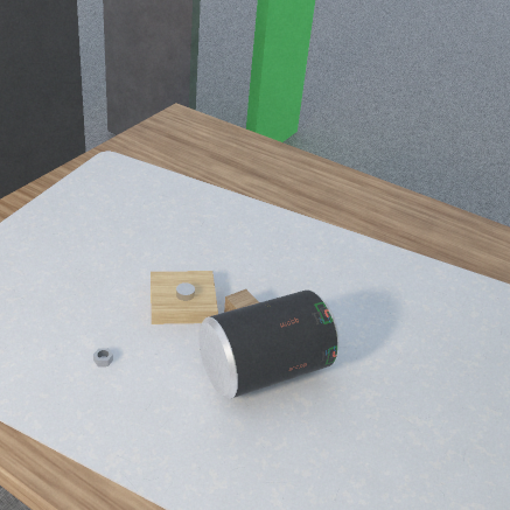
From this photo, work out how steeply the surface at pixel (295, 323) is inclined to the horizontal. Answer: 27°.
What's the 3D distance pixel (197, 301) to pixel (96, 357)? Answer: 12.0 centimetres.
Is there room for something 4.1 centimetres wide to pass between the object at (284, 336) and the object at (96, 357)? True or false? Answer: True.
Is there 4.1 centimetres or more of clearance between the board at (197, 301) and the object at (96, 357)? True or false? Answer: True.
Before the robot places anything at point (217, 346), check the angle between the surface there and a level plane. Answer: 88°.
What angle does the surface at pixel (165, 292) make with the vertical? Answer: 90°.
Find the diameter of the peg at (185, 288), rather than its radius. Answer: 1.9 centimetres.
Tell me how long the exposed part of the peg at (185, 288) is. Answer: 0.8 centimetres.
